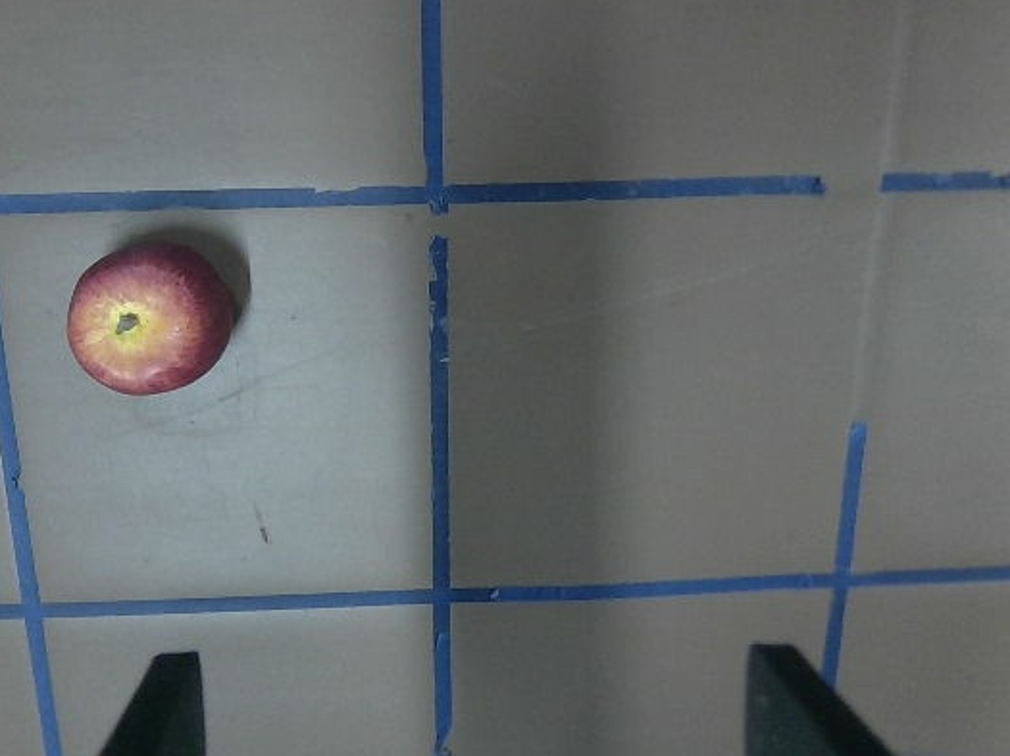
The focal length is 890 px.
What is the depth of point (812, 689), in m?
0.127
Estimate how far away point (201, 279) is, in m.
0.431
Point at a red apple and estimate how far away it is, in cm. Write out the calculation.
Location: (152, 314)
Edge pixels: (68, 319), (233, 319)
Size in the image = 233 - 68 = 165 px
True size ≈ 7.7 cm
Depth = focal length · true size / size in the image = 890 · 7.7 / 165 = 41.5 cm
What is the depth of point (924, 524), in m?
0.526
